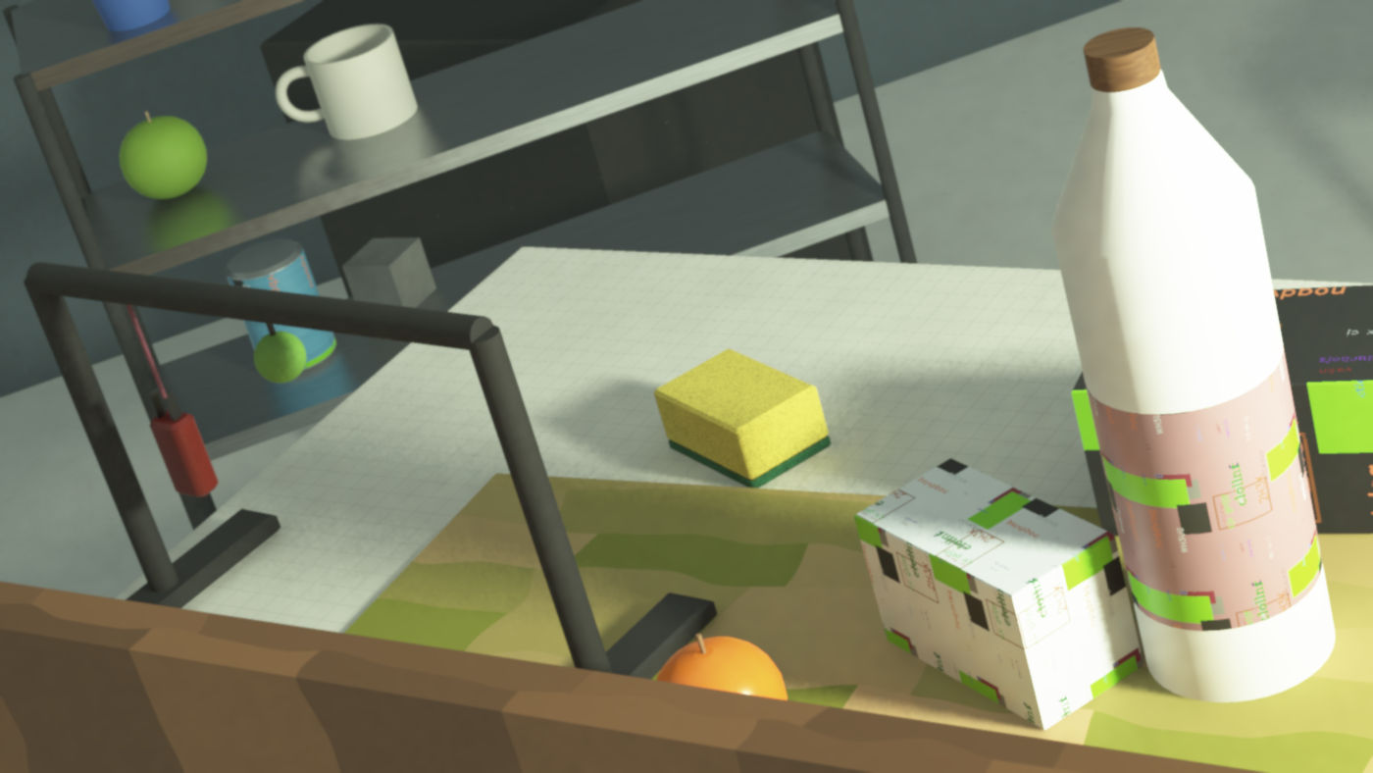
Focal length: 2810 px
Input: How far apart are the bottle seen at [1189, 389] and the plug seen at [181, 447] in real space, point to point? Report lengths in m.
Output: 0.58 m
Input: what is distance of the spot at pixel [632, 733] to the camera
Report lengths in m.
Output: 0.66 m
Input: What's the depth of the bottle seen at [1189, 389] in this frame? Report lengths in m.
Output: 1.21 m
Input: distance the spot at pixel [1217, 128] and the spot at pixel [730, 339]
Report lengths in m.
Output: 2.34 m
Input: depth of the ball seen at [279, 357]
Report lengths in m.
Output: 1.42 m
